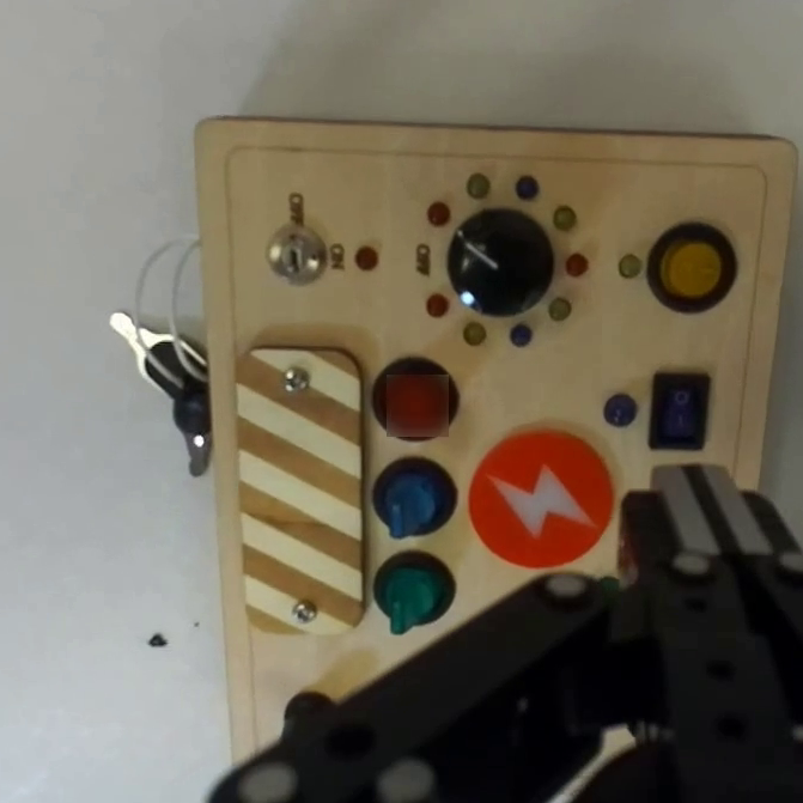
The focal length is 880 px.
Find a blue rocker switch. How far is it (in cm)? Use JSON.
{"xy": [679, 412], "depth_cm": 23.6}
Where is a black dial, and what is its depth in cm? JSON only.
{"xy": [500, 263], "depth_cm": 21.5}
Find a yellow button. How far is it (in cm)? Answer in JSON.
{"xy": [693, 271], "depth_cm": 22.5}
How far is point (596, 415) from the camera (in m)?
0.237
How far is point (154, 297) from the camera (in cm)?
25.1
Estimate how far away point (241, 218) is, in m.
0.218
